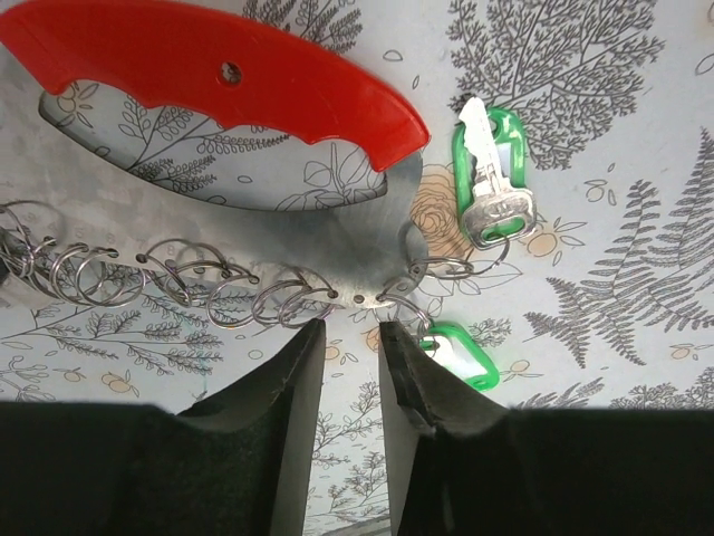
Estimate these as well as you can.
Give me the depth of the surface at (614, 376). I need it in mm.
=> 205 mm.
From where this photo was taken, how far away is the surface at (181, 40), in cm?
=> 11.1 cm.
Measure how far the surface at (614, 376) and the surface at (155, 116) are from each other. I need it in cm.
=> 21.9 cm.
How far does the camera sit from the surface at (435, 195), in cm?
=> 14.6 cm.
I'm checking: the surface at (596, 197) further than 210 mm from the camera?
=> No.
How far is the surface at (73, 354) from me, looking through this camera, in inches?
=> 7.4 in.
